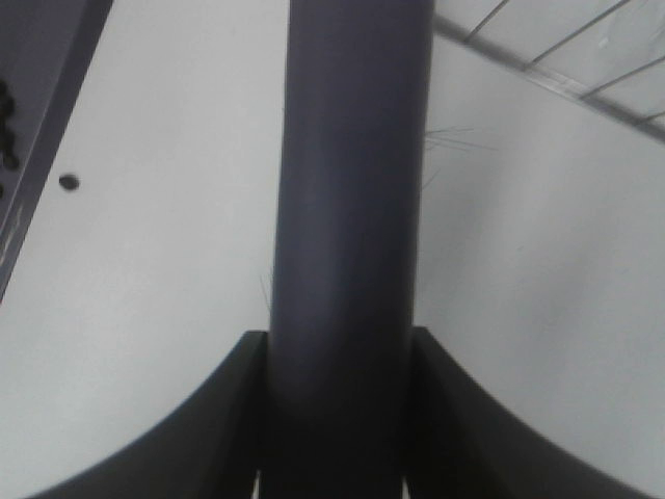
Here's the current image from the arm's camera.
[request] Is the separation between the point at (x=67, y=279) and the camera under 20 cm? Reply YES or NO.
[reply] NO
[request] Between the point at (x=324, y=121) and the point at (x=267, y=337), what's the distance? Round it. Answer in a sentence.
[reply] distance from the point at (x=324, y=121) to the point at (x=267, y=337) is roughly 5 cm
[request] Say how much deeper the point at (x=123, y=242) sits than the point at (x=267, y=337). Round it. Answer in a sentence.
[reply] Subtracting the depth of the point at (x=267, y=337) from that of the point at (x=123, y=242) gives 17 cm.
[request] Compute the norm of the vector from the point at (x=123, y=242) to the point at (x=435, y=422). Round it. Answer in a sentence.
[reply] The point at (x=123, y=242) and the point at (x=435, y=422) are 23 cm apart.
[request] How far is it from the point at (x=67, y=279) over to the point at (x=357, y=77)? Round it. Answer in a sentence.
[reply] Between the point at (x=67, y=279) and the point at (x=357, y=77), the distance is 24 cm.
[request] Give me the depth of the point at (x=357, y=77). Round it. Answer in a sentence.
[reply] In this image, the depth of the point at (x=357, y=77) is roughly 9 cm.
